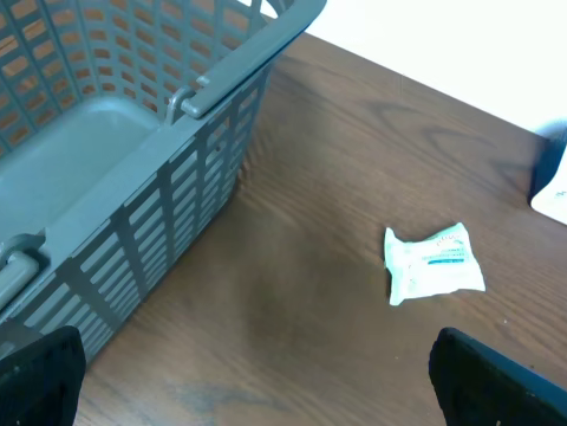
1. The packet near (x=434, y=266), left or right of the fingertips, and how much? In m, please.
right 0.202 meters
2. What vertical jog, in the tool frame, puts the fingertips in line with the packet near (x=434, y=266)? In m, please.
down 0.171 meters
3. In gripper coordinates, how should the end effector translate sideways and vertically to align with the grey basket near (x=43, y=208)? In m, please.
left 0.235 meters, then down 0.109 meters
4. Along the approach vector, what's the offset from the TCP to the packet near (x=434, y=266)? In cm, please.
29.0 centimeters
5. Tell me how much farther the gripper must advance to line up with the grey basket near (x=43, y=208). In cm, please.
31.2 centimeters
